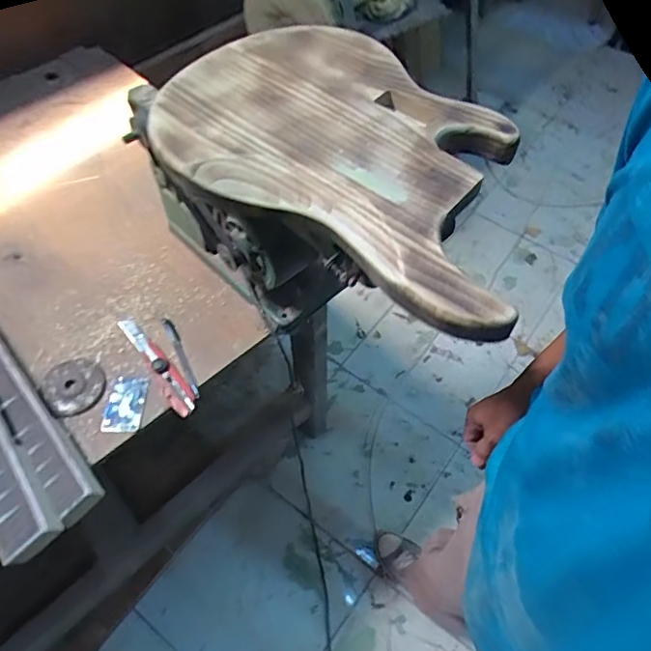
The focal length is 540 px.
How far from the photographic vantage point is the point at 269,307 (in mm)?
791

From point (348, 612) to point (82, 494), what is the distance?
0.807 metres

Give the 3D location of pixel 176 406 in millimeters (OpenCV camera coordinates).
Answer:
(-203, 110, 735)

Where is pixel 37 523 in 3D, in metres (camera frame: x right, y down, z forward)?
(-0.317, 0.217, 0.594)

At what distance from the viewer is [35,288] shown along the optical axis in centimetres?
84.3

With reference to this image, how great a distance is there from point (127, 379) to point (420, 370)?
95.7cm

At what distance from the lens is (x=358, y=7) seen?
1.300 meters

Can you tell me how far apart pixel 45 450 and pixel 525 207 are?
1.662m

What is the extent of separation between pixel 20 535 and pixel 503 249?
1.548 m

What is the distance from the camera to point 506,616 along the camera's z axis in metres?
0.408

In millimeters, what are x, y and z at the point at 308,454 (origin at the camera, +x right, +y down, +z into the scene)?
(-44, 336, 1409)

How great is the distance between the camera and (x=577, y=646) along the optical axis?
0.305m

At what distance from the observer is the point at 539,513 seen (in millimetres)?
358

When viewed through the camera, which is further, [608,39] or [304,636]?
[608,39]

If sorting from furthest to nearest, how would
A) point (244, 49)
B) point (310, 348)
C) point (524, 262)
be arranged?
point (524, 262), point (310, 348), point (244, 49)

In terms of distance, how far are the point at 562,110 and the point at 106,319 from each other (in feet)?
6.486

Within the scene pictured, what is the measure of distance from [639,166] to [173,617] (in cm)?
128.0

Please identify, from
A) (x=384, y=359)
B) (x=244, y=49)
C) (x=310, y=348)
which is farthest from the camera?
(x=384, y=359)

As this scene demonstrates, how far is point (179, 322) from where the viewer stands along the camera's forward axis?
0.806 meters

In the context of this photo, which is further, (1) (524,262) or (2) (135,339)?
(1) (524,262)

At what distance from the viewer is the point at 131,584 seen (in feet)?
3.782

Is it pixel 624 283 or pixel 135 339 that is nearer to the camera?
pixel 624 283

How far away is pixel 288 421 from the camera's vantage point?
129.9cm
